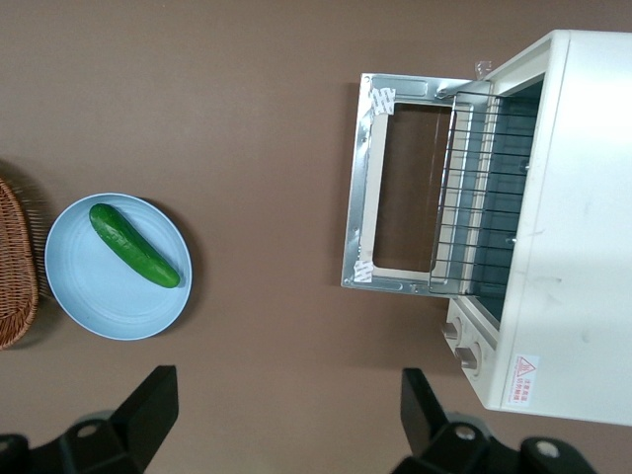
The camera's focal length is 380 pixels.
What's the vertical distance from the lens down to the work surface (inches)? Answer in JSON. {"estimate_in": 21.9}
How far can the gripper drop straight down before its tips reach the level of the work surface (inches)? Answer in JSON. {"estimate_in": 16.3}
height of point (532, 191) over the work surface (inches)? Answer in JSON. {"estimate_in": 8.3}
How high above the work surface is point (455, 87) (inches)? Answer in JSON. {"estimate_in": 2.1}
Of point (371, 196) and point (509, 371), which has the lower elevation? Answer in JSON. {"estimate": "point (371, 196)"}
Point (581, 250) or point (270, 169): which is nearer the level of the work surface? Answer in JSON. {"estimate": "point (270, 169)"}
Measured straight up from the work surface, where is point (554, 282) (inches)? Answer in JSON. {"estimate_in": 8.4}
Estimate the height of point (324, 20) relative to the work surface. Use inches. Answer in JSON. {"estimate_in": 0.0}
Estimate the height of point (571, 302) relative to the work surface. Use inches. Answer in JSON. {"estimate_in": 8.4}
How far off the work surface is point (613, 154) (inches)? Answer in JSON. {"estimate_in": 8.4}
